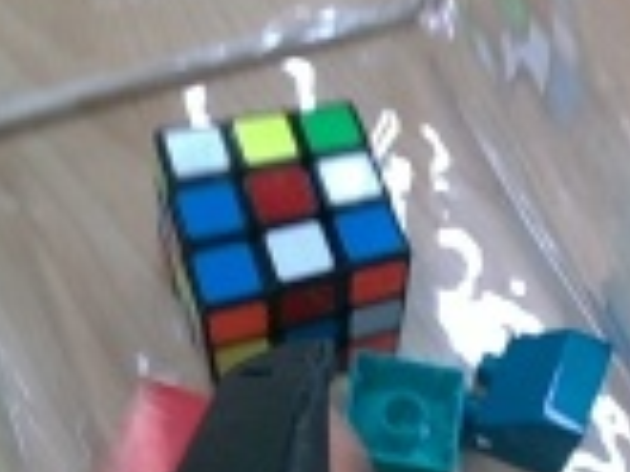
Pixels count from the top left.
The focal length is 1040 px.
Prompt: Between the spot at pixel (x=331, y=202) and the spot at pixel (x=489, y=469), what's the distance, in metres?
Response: 0.089 metres

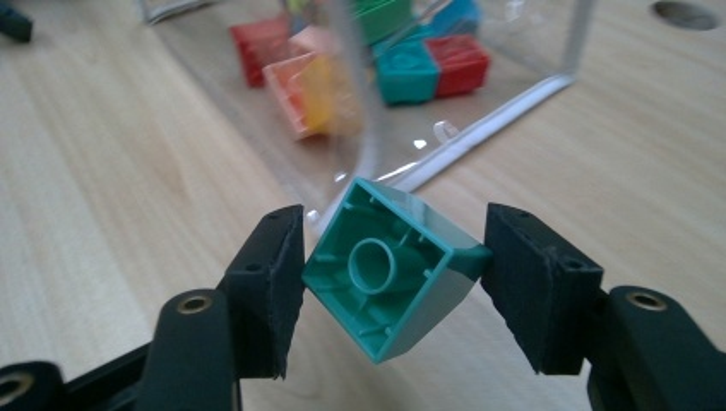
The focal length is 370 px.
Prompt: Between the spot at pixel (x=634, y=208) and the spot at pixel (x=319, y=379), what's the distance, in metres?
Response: 0.173 metres

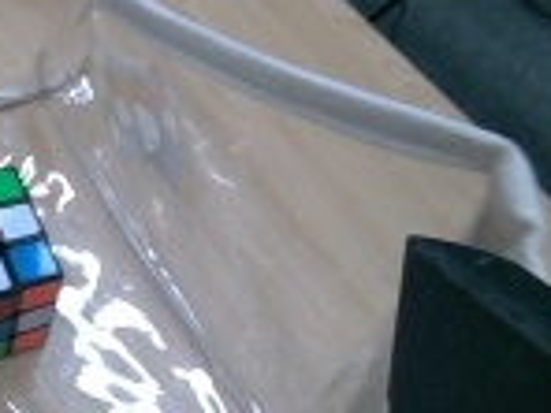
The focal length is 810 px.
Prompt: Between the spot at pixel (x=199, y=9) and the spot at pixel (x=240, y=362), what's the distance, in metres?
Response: 0.227 metres

